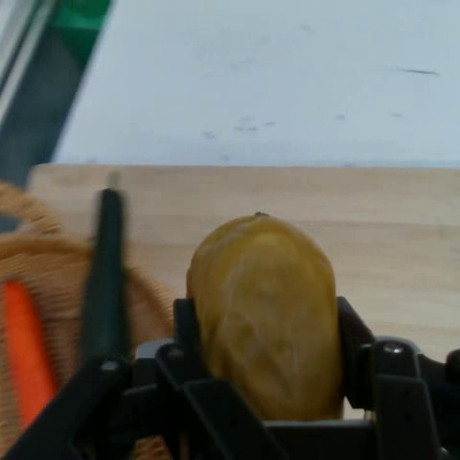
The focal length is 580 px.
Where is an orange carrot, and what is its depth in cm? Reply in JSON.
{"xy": [26, 350], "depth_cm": 41.1}
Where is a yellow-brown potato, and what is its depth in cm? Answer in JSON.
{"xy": [264, 310], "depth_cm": 15.4}
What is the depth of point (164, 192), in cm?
48.7
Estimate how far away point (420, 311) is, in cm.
39.9
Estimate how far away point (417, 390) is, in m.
0.111
